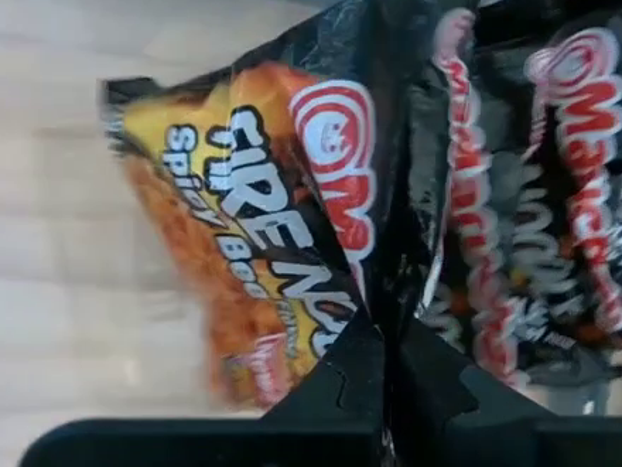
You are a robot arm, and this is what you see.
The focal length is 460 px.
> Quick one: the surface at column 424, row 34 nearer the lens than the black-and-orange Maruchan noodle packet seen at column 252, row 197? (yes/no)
yes
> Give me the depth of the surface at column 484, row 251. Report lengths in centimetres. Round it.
13 cm, roughly.
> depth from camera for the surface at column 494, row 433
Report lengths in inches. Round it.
It's 2 in away.
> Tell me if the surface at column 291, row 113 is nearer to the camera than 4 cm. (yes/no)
no
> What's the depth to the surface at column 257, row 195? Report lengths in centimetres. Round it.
Depth: 11 cm.
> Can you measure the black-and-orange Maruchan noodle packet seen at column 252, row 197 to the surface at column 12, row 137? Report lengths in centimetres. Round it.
approx 14 cm
